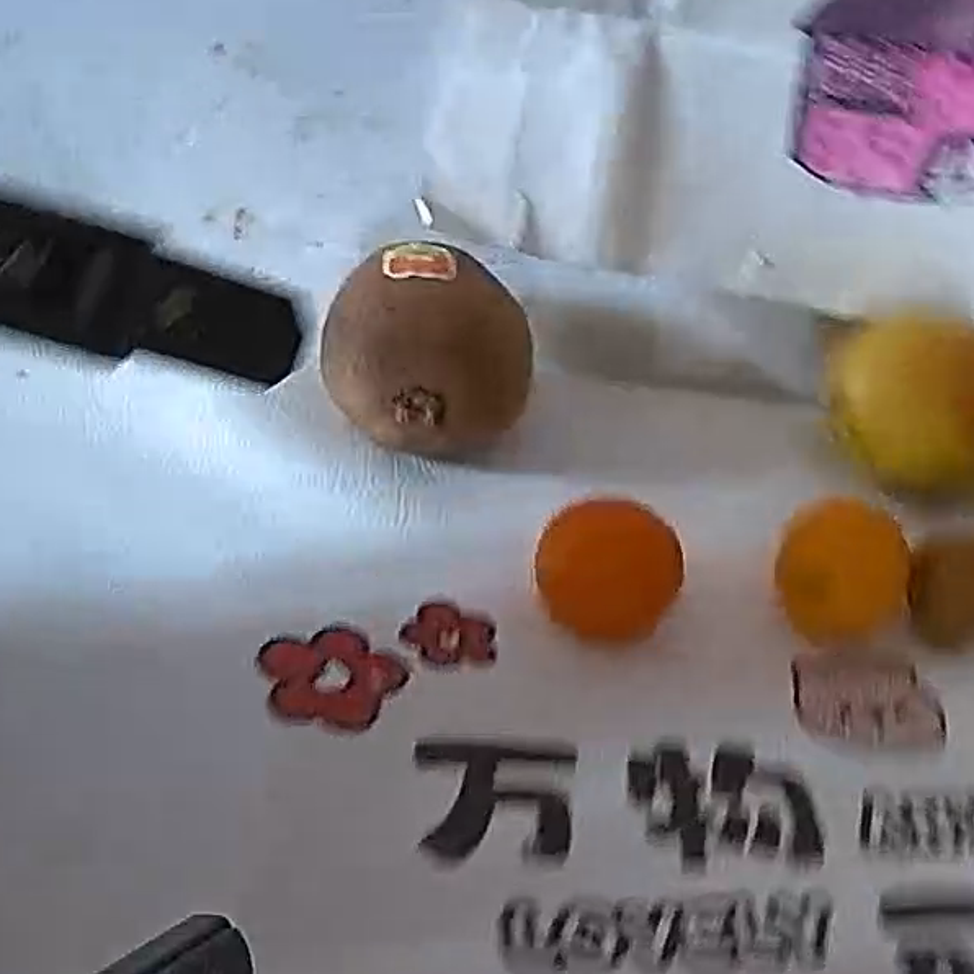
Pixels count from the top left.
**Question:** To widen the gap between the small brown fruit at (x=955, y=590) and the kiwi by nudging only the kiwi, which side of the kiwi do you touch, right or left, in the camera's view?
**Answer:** right

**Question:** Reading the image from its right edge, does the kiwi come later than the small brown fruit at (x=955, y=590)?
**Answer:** yes

